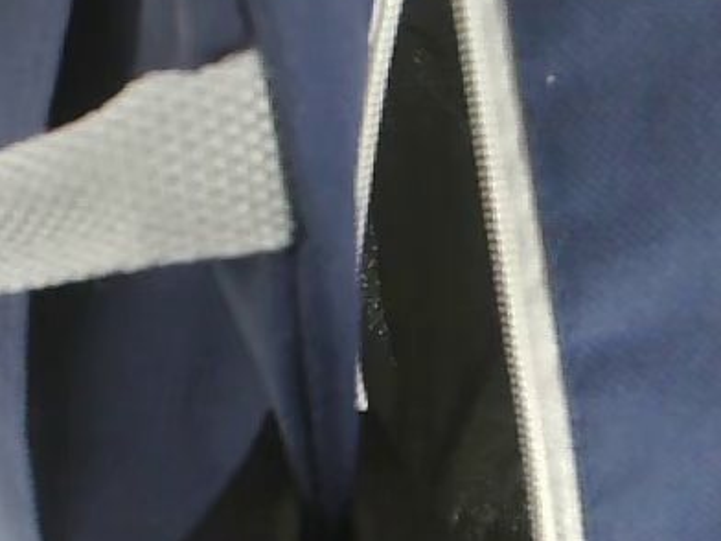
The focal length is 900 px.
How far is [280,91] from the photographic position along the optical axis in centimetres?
9.2

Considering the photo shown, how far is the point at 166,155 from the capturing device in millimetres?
93

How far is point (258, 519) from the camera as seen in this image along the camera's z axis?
88mm

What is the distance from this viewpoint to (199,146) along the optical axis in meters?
0.092

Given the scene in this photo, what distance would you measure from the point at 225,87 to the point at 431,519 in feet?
0.157

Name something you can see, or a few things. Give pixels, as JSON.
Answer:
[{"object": "lunch bag", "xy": [677, 225]}, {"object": "grey handle", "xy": [17, 218]}]

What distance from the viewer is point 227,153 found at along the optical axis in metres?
0.092

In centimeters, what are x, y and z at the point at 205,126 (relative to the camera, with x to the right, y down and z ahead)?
(-1.6, -1.5, 9.2)

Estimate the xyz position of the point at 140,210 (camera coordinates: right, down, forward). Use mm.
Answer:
(-23, -6, 95)

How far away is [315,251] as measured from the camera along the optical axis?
0.314 ft

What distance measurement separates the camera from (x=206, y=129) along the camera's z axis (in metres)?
0.092

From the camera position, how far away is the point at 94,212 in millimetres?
96
